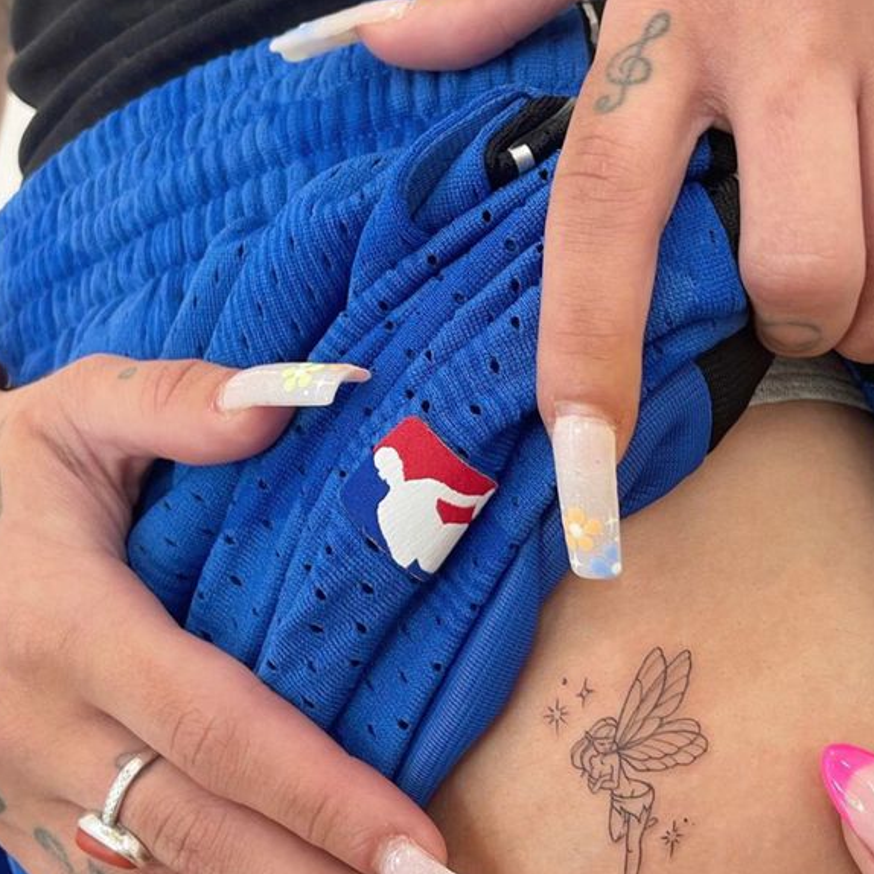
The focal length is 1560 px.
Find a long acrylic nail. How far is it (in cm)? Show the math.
Position in the image: (588, 492)
Opposite edges: (579, 411), (597, 577)
Apparent size = √((597 − 579)² + (577 − 411)²) = 167 px
Real size ≈ 2.5 cm
Distance from the camera = focal length × real size ÷ apparent size = 1560 × 2.5 ÷ 167 = 23.4 cm
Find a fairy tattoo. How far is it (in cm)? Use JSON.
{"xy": [640, 752], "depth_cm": 25.0}
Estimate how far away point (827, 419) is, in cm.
27.9
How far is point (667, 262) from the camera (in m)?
0.24
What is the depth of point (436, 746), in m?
0.26
